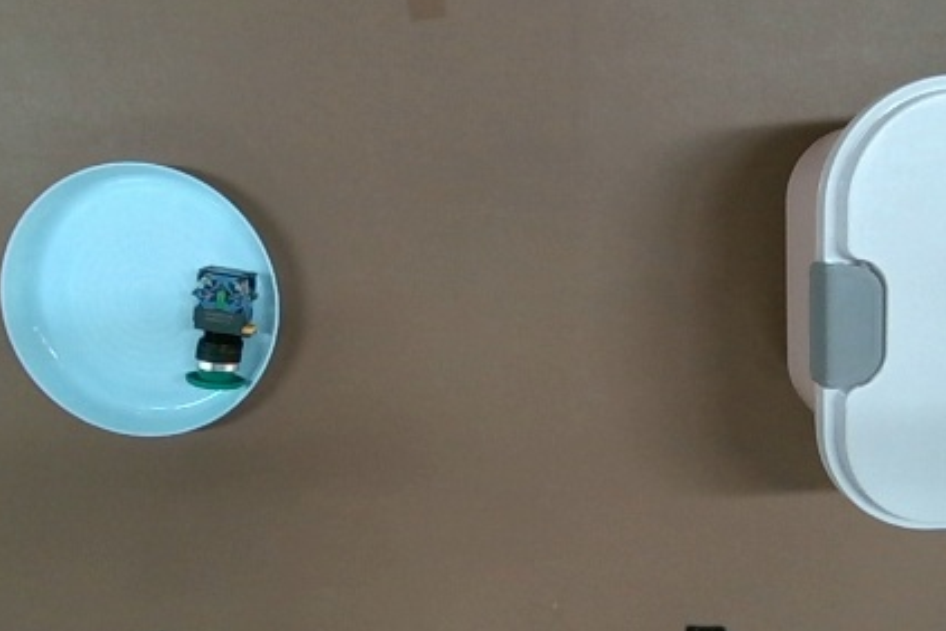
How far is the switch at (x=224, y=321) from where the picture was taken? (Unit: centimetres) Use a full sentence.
The estimated depth of the switch at (x=224, y=321) from the camera is 56.2 centimetres.
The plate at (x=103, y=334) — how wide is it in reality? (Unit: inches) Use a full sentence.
Side to side, the width of the plate at (x=103, y=334) is about 7.4 inches.
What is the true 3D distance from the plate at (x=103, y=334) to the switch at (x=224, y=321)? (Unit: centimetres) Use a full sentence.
The straight-line distance between the plate at (x=103, y=334) and the switch at (x=224, y=321) is 9.8 centimetres.
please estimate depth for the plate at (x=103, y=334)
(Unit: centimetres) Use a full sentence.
Along the camera's viewing axis, the plate at (x=103, y=334) is 59.1 centimetres out.
